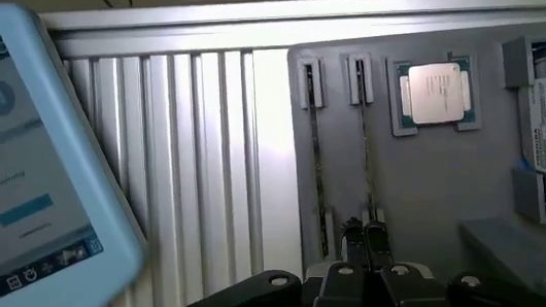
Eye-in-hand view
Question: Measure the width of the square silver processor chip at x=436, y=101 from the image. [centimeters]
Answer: Probably around 3.8 cm.

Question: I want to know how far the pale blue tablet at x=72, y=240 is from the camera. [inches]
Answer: About 10.9 in from the camera.

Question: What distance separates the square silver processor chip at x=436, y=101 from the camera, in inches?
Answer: 11.5 in, roughly.

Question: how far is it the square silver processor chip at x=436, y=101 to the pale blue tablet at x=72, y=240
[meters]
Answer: Roughly 0.272 m in a straight line.

